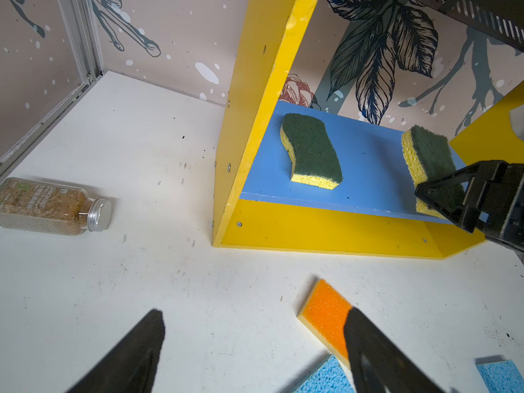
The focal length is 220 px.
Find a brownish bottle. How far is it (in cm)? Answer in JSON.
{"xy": [48, 205], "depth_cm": 27.2}
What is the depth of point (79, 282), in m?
0.281
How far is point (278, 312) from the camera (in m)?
0.329
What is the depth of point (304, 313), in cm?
32.2
